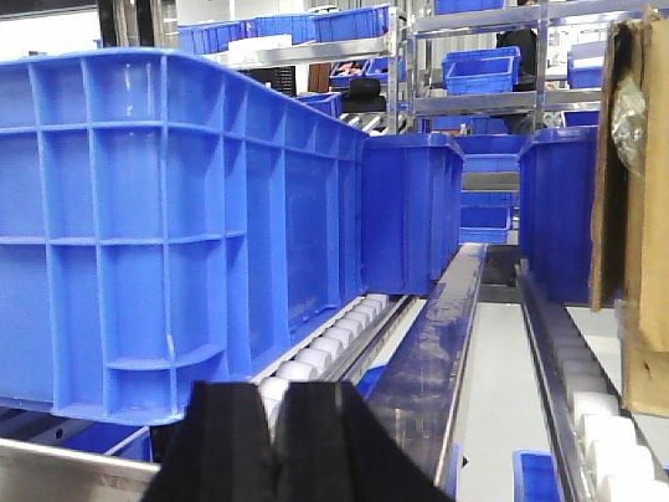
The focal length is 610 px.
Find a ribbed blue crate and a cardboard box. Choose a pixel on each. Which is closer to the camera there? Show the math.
Ribbed blue crate: at (122, 229), depth ≈ 27.6 cm
Cardboard box: at (631, 180), depth ≈ 31.7 cm
Compare the depths: 27.6 < 31.7
Closer: ribbed blue crate
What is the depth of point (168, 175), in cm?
27.2
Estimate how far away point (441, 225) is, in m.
0.71
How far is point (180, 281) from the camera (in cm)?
28.4
